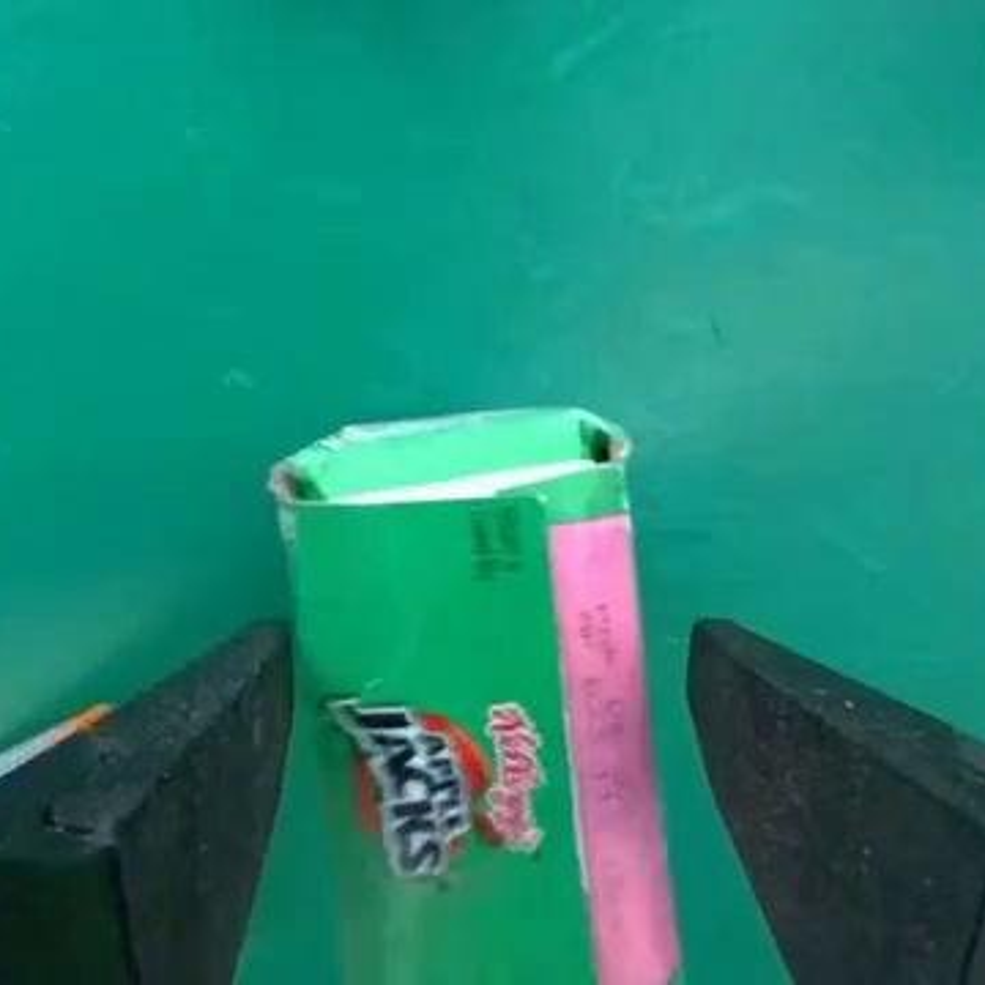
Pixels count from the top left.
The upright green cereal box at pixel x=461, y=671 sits 10 mm from the gripper's fingertips.
